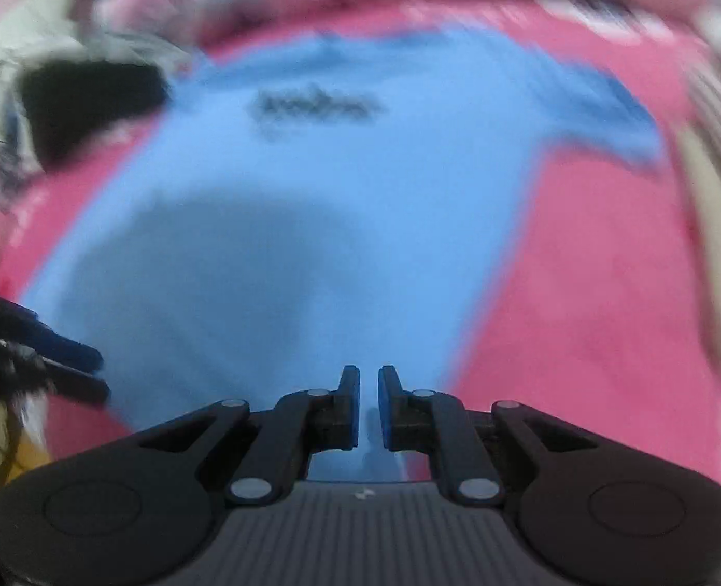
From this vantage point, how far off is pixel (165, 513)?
0.048 m

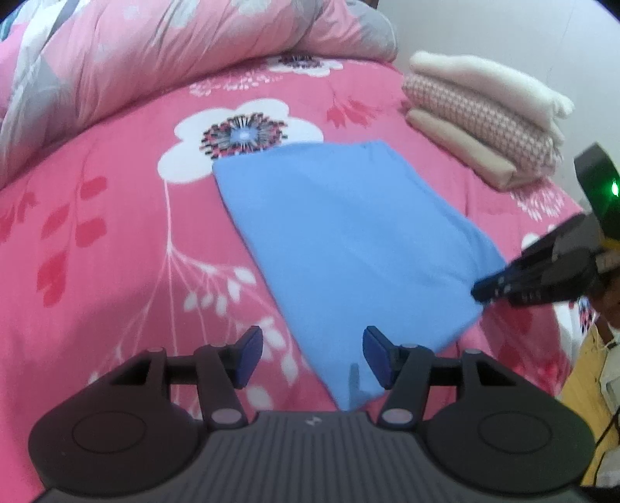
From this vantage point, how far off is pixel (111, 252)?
0.243 m

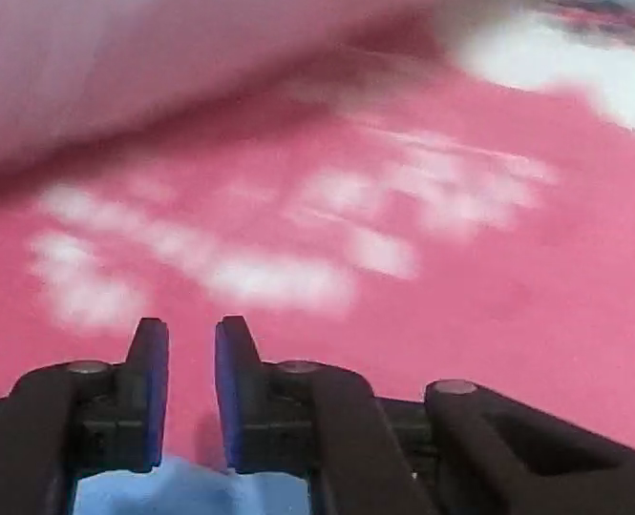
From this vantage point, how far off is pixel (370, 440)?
0.083 m

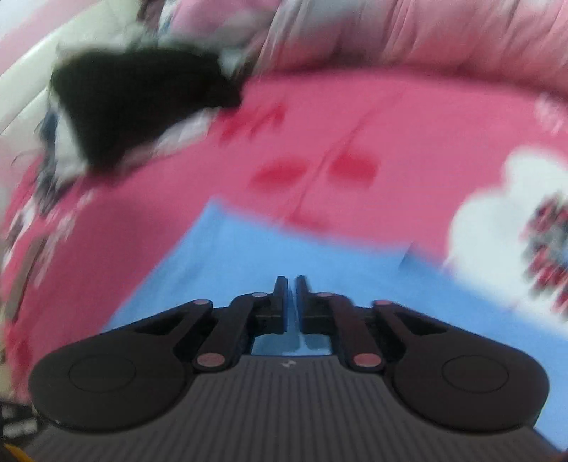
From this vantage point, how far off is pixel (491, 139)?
0.202 m

